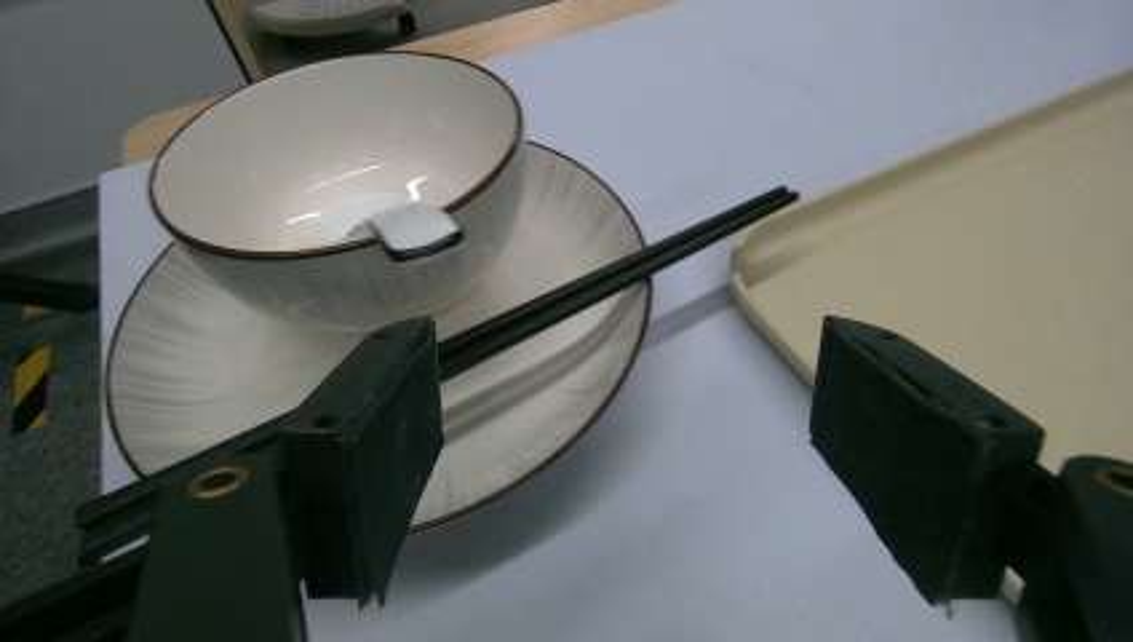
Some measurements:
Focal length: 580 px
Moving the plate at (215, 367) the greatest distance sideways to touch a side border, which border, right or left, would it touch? right
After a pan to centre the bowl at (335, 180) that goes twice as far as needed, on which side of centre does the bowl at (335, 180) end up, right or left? right
